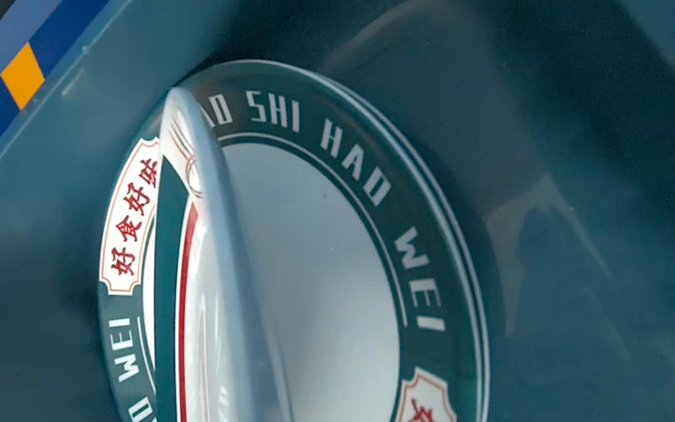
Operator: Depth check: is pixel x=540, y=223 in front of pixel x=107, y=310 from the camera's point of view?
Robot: yes
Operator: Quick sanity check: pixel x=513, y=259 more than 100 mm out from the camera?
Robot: yes
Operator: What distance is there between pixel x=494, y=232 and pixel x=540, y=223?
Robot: around 14 mm
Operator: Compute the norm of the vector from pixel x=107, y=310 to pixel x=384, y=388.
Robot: around 143 mm
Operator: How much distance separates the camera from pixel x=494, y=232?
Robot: around 157 mm
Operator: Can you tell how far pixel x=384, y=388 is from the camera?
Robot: around 148 mm
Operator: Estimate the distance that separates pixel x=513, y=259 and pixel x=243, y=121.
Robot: around 103 mm
